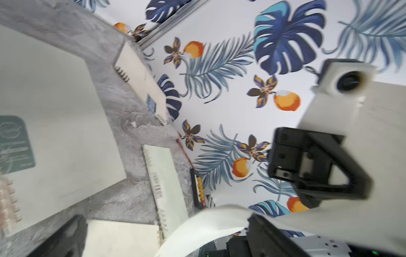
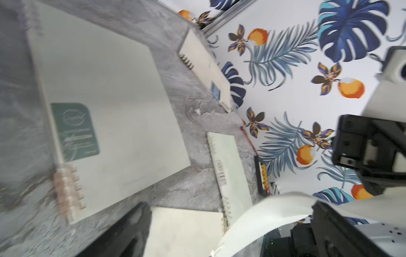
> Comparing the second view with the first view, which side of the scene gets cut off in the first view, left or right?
left
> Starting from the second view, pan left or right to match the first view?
right
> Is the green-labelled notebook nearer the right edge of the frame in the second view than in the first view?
yes
